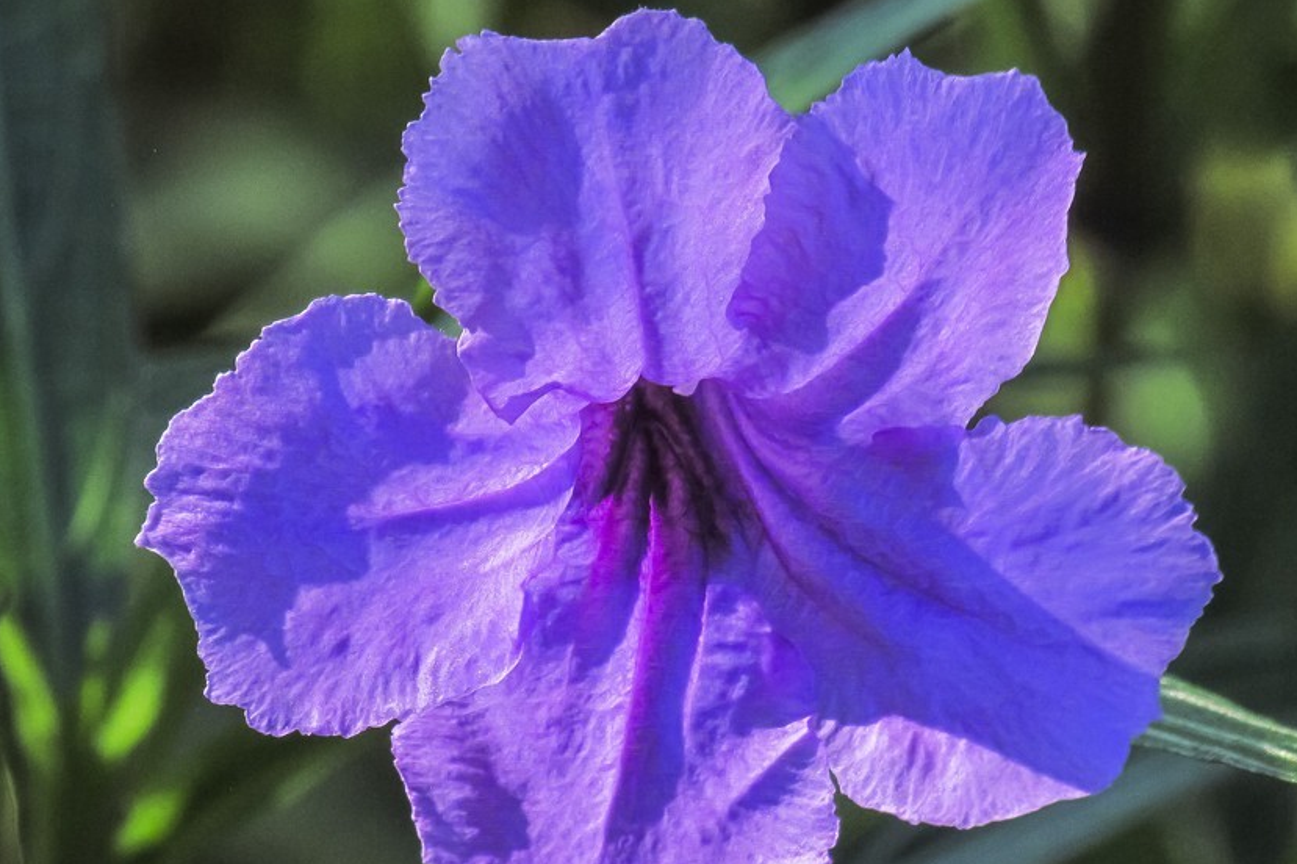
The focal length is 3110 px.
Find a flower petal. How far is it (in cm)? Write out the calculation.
Location: (981, 604)
Edges: (707, 414), (1161, 669)
Apparent span = √((1161 - 707)² + (669 - 414)²) = 521 px
Real span ≈ 2.3 cm
Distance = focal length × real span / apparent span = 3110 × 2.3 / 521 = 13.7 cm
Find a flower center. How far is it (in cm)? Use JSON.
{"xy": [662, 464], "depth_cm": 14.6}
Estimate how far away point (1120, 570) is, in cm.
13.3
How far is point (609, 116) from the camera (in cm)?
13.2
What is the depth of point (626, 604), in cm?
14.3
